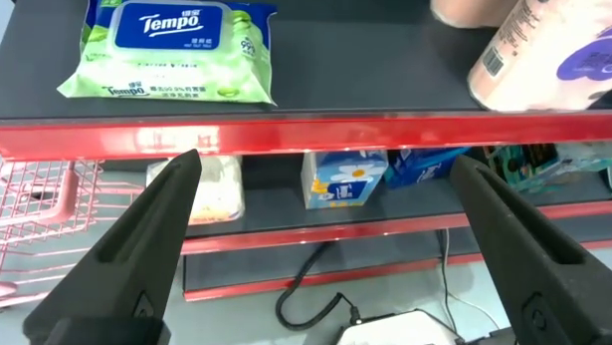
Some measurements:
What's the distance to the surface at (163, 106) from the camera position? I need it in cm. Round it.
34 centimeters
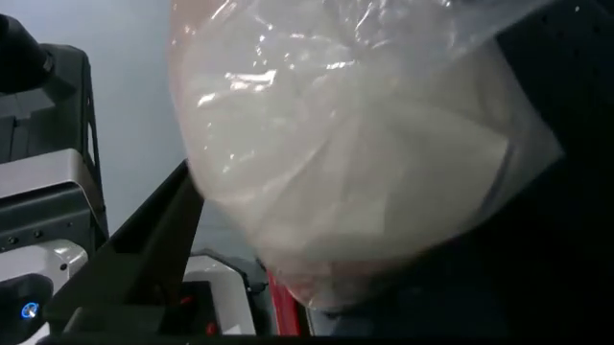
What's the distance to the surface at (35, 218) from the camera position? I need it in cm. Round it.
37 centimeters
